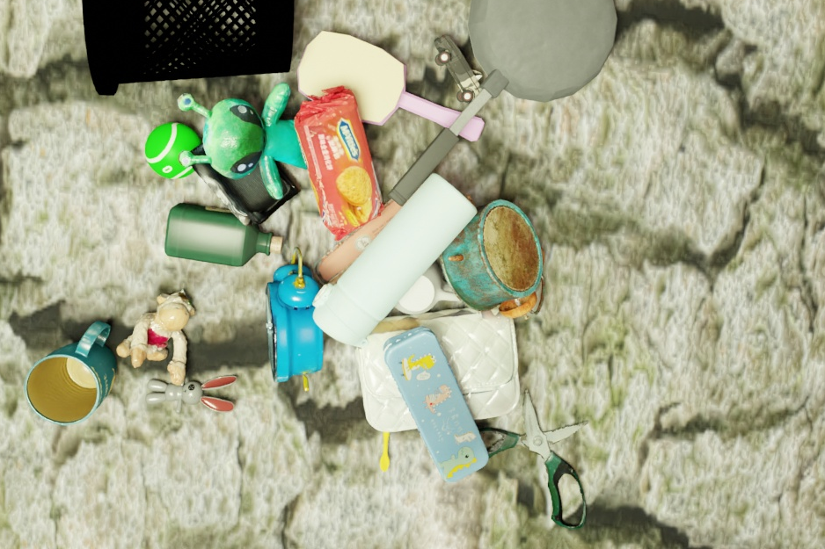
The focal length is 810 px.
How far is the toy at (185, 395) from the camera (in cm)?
99.4
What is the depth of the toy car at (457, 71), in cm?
93.5
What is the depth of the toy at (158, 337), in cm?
96.8
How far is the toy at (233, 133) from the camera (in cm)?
90.5
